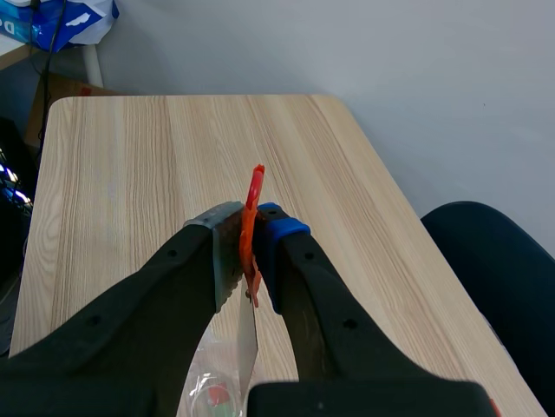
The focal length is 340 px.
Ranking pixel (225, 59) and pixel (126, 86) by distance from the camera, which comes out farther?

pixel (126, 86)

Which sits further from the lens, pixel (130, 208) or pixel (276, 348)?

pixel (130, 208)

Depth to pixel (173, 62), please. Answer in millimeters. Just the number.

839

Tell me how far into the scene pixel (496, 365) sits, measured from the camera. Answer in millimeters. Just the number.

455

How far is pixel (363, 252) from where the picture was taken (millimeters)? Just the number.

534

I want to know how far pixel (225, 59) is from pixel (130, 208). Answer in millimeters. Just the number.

461

